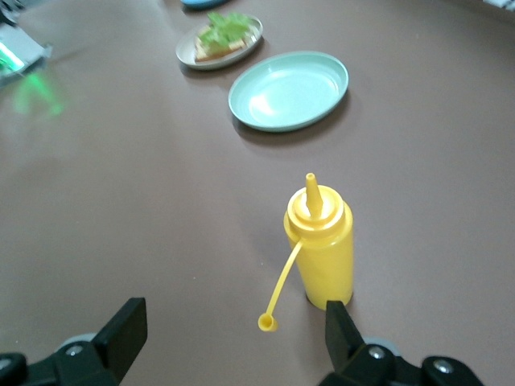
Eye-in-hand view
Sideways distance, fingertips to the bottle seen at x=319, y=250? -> Probably 0.051 meters to the right.
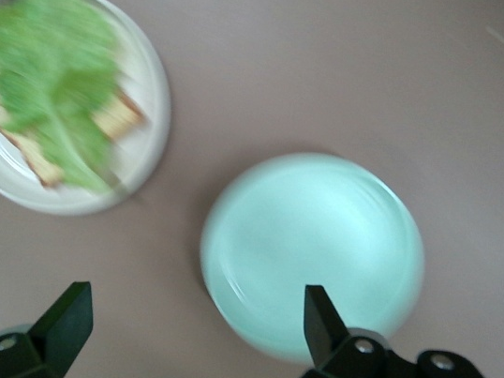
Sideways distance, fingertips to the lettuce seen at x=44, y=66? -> Probably 0.135 meters to the left.
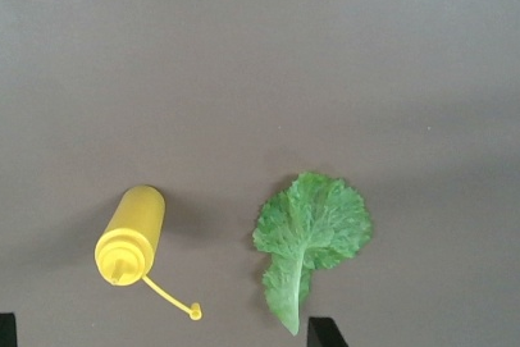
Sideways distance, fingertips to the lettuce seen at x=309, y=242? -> Probably 0.129 meters to the right.
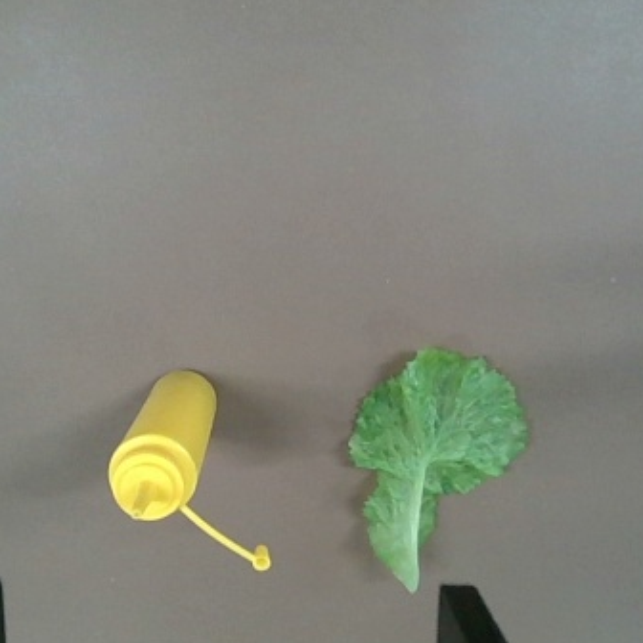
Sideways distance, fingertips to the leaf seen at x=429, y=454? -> Probably 0.120 meters to the right.
